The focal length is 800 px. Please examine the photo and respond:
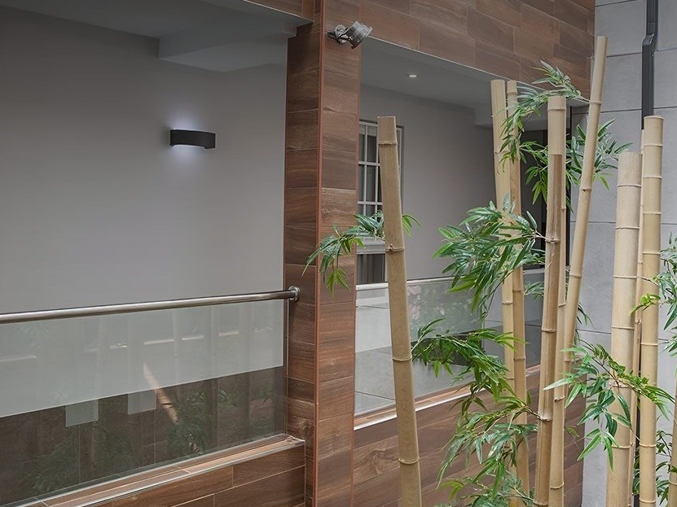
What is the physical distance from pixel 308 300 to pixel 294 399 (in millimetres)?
391

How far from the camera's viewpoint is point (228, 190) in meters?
5.24

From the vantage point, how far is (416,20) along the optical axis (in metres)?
3.47

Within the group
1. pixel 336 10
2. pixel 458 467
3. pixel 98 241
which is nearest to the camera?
pixel 336 10

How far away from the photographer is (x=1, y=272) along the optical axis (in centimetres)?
434

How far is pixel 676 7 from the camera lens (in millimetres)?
4191

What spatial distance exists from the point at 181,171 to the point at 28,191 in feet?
2.93

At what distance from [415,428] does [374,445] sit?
1437mm

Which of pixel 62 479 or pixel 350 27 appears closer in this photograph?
pixel 62 479

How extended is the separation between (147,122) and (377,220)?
286cm

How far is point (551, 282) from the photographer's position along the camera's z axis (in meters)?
1.81

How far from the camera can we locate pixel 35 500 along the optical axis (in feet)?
8.20

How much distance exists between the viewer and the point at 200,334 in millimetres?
2918

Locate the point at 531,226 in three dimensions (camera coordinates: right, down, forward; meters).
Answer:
(0.48, -0.07, 1.95)

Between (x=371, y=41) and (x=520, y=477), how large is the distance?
6.28 feet

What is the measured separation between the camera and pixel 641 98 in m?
4.28

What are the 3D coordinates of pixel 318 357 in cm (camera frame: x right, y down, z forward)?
(-6, 39, 307)

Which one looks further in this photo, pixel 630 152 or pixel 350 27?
pixel 350 27

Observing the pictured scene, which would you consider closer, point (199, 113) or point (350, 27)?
point (350, 27)

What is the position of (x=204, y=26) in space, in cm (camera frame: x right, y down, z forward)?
(-65, -114, 410)

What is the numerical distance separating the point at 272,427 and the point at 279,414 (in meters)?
0.06

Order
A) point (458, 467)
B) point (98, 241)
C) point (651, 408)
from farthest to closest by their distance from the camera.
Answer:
point (98, 241), point (458, 467), point (651, 408)

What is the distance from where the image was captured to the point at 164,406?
2834 millimetres
